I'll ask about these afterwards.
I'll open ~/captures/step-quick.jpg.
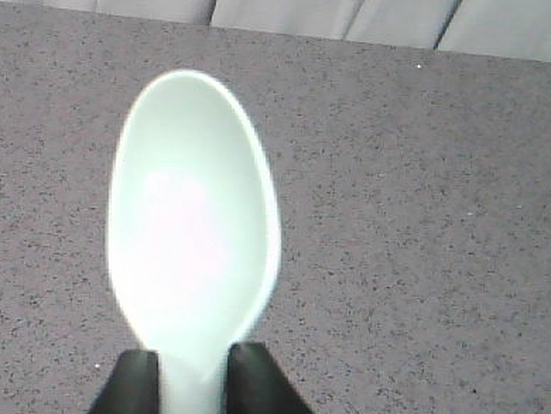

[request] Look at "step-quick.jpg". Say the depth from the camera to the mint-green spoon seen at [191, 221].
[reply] approx. 12.5 centimetres
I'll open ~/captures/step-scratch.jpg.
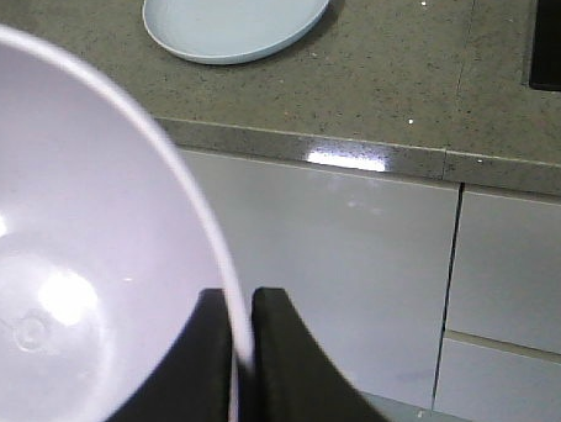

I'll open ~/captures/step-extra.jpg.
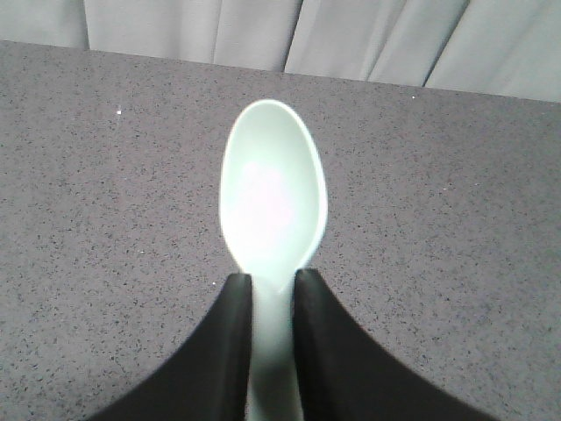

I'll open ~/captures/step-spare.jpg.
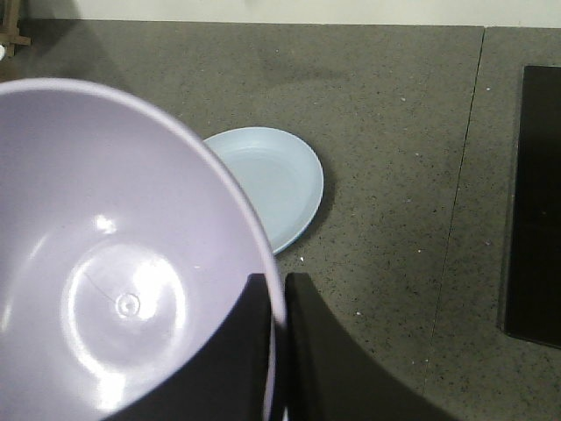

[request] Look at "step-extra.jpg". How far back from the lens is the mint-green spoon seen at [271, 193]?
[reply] approx. 12.7 centimetres
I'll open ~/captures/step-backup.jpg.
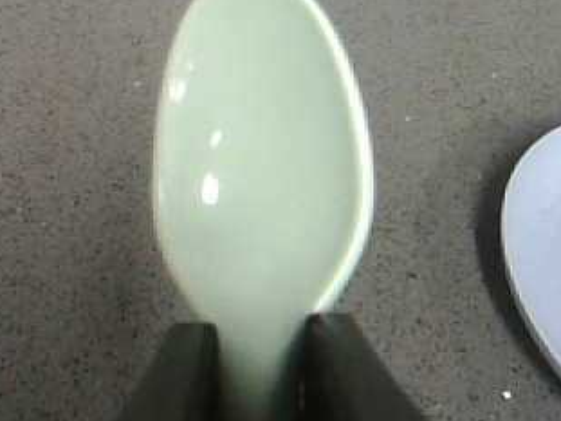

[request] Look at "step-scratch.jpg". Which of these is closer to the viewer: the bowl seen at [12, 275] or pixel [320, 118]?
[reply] the bowl seen at [12, 275]
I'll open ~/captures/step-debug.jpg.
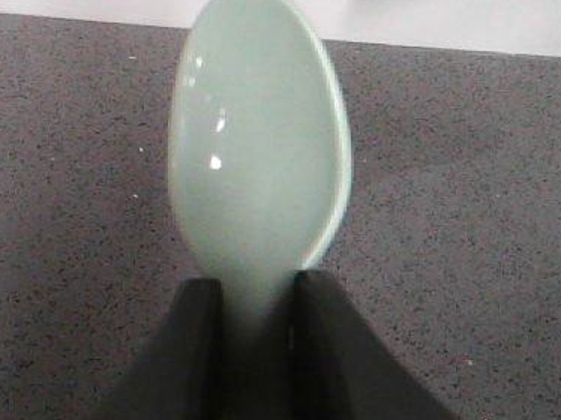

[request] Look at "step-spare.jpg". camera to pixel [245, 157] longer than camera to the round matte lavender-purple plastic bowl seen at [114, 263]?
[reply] yes
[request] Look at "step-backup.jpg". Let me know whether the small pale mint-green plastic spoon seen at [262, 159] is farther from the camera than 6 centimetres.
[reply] yes
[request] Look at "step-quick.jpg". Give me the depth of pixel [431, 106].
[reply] approx. 64.7 centimetres
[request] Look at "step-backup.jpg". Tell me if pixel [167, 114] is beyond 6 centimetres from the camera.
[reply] yes
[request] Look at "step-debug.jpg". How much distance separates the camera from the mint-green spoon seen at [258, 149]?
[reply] approx. 12.8 centimetres
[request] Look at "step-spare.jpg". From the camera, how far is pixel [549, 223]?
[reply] approx. 46.2 centimetres
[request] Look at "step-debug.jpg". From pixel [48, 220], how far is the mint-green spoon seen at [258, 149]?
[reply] approx. 32.4 centimetres
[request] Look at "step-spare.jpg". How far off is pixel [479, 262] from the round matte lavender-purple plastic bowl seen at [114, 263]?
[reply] approx. 39.8 centimetres
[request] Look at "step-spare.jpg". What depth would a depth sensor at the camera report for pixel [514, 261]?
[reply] approx. 44.5 centimetres
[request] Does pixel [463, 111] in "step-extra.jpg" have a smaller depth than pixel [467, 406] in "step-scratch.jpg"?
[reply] yes
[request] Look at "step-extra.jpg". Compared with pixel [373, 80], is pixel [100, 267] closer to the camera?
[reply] yes
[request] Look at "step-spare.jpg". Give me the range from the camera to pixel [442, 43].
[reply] approx. 69.6 centimetres
